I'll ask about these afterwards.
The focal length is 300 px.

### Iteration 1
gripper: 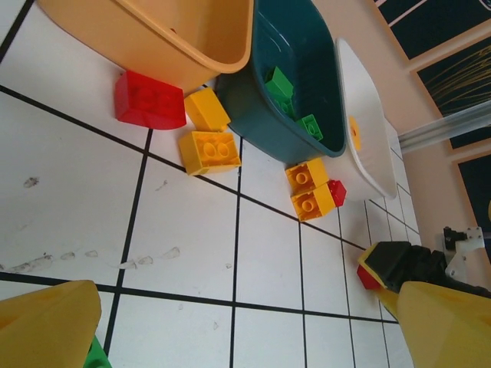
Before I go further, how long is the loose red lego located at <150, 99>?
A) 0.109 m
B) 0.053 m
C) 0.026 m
B
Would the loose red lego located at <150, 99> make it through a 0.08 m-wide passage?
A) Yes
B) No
A

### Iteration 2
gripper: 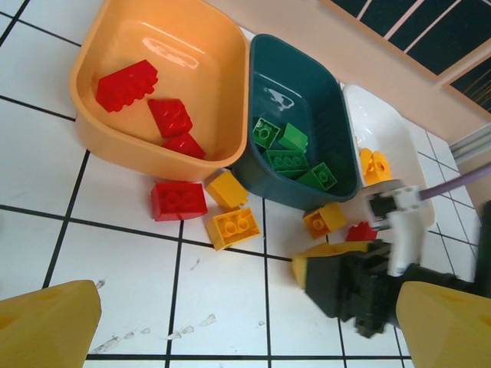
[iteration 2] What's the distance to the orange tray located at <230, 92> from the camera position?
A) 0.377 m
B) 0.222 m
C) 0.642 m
A
